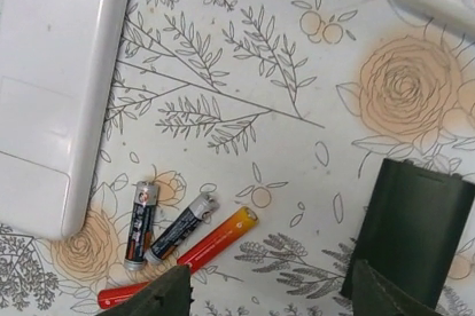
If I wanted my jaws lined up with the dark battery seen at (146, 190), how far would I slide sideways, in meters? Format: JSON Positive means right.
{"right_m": -0.06}
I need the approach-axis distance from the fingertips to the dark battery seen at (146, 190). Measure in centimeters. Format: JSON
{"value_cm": 6}
